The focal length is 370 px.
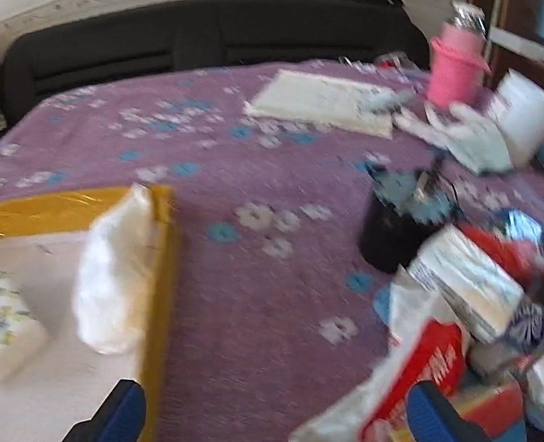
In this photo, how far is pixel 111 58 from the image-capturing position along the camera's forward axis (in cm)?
127.8

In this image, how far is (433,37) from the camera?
5.188 feet

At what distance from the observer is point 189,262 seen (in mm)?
253

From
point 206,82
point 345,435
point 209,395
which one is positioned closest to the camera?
point 345,435

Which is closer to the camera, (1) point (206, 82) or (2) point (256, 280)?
(2) point (256, 280)

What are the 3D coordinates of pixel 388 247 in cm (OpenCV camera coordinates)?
(7.9, 1.7, 24.0)

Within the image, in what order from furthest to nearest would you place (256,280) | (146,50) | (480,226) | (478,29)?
1. (146,50)
2. (478,29)
3. (480,226)
4. (256,280)

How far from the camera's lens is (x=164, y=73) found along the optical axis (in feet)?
4.352

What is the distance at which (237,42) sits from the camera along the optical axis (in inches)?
52.25

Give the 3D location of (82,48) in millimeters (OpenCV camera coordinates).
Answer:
(-768, -749, 1246)

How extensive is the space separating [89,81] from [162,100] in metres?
1.037

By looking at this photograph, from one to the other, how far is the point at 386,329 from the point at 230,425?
11.2cm

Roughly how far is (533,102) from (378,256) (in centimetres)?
31.2

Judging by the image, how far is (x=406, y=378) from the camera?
0.463ft

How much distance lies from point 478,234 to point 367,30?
1.427 meters

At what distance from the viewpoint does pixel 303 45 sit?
4.475 feet

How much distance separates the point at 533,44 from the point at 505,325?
4.351 feet

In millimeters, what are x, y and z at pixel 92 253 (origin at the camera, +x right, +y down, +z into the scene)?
(-117, 18, 218)

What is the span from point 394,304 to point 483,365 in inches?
2.64

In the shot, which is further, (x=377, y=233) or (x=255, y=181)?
(x=255, y=181)

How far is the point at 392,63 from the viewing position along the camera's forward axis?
1223 mm

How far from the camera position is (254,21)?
4.326 ft

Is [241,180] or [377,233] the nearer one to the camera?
[377,233]
